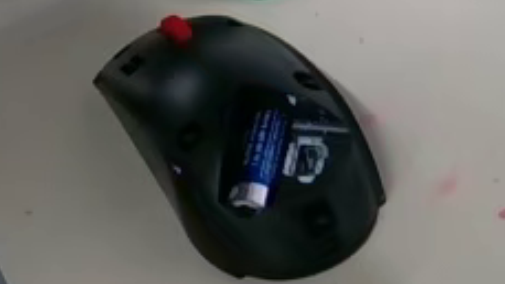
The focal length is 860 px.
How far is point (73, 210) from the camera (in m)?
0.264
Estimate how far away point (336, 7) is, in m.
0.317
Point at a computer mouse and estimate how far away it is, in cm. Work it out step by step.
Location: (254, 146)
Edges: (165, 194), (336, 89)
Size in the image = sqrt((336 - 165)^2 + (194 - 89)^2) = 201 px
Physical size: about 5.9 cm
Depth = focal length * physical size / size in the image = 860 * 5.9 / 201 = 25.2 cm
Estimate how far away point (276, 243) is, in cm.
23.0
